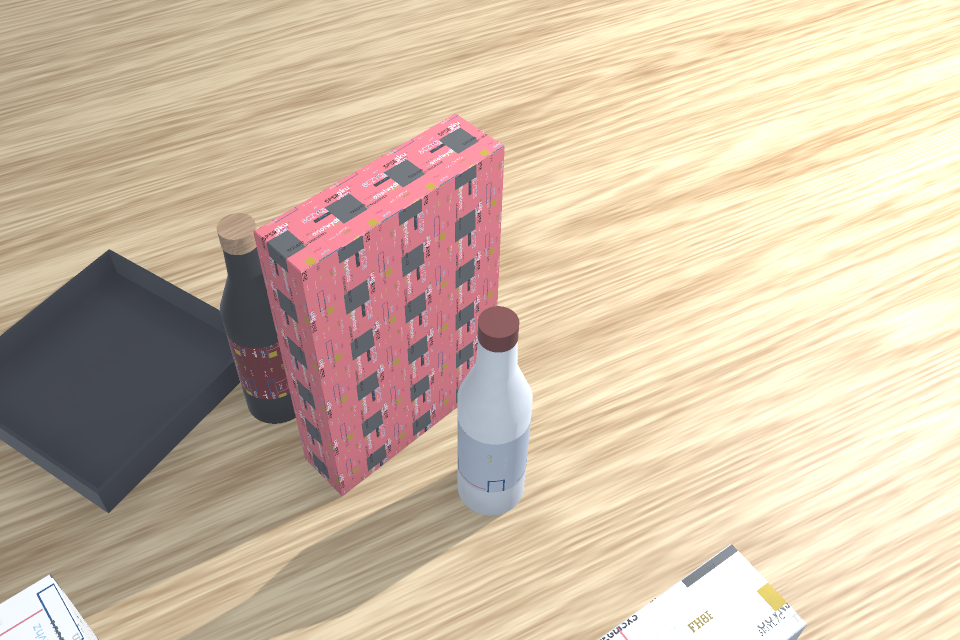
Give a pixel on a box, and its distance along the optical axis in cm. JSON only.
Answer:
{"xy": [385, 295], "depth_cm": 72.7}

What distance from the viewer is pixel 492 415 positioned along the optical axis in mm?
742

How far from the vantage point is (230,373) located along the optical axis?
92.2 cm

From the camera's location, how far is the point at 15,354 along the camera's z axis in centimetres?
95.5

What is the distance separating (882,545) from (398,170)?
530 millimetres

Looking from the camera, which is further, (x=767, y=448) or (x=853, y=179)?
(x=853, y=179)

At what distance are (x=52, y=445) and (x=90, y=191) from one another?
1.157 ft

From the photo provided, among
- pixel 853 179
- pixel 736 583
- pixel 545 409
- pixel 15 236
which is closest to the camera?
pixel 736 583

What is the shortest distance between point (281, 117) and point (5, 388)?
1.552 ft

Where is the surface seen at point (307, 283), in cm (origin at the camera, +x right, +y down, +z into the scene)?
(-11.6, -2.5, 65.0)

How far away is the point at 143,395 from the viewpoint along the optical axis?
92.8cm

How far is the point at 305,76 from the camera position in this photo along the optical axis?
4.149 ft

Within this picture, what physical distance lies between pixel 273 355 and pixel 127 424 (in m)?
0.180

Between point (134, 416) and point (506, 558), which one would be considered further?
point (134, 416)

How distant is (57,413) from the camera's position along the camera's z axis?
2.995 feet

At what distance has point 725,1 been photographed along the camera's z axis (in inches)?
54.99

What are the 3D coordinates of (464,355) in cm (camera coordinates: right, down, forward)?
(-1.4, 3.2, 87.6)

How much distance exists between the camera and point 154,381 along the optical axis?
0.939 meters
